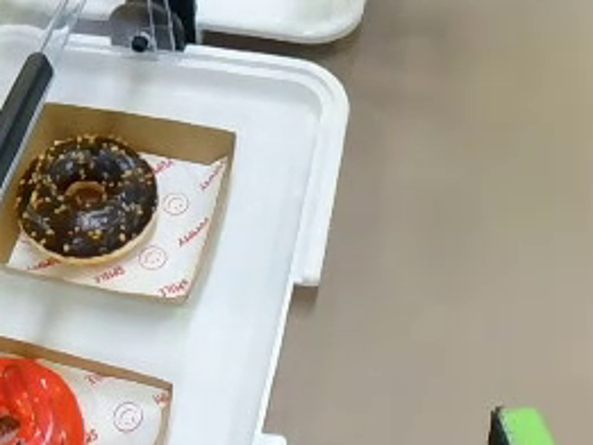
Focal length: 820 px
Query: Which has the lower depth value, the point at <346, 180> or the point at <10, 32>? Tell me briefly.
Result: Looks like the point at <10, 32>.
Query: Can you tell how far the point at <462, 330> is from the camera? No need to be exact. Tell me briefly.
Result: It's 0.52 meters away.
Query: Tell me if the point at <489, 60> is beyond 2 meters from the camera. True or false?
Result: false
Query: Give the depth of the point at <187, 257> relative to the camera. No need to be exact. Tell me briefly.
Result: The camera is 0.52 meters from the point at <187, 257>.
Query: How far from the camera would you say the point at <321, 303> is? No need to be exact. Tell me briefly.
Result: I'd estimate 0.52 meters.
